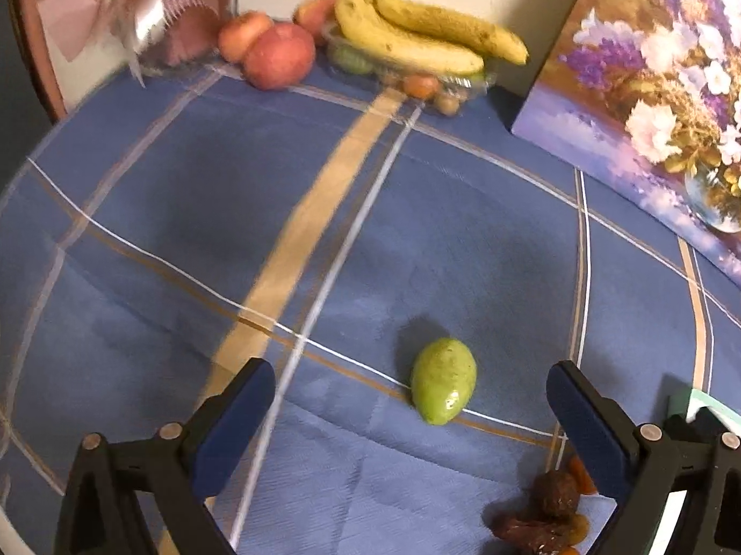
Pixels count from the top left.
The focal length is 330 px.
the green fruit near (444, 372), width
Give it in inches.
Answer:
1.4in
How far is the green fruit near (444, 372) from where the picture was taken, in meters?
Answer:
0.171m
